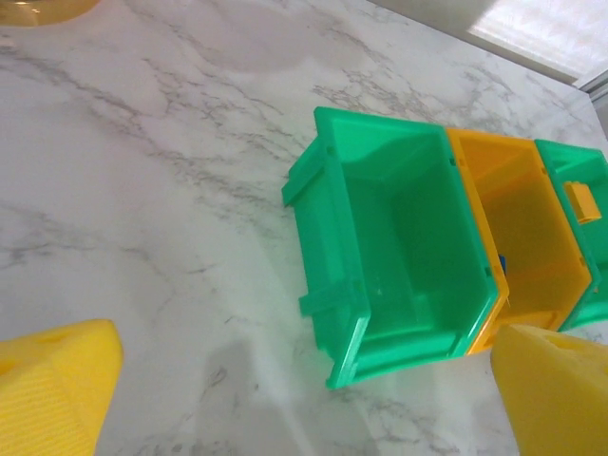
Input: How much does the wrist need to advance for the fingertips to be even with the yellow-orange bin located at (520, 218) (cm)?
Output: 25.3 cm
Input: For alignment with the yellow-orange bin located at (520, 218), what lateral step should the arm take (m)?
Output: right by 0.207 m
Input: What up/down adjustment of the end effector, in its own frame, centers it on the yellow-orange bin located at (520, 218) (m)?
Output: down by 0.098 m
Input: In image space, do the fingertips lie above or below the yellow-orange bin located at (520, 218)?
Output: below
